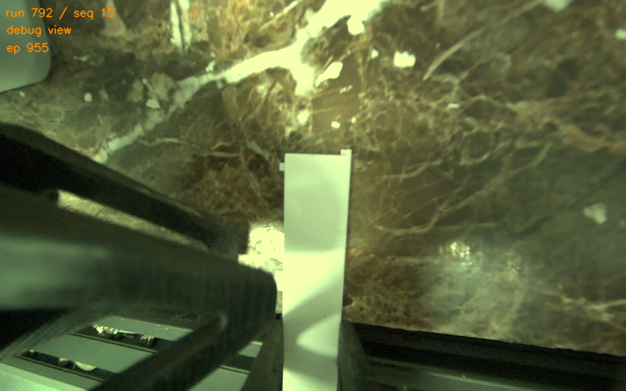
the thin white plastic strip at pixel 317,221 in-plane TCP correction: 2 millimetres right, 43 millimetres up.
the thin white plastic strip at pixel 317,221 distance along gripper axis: 10 millimetres.
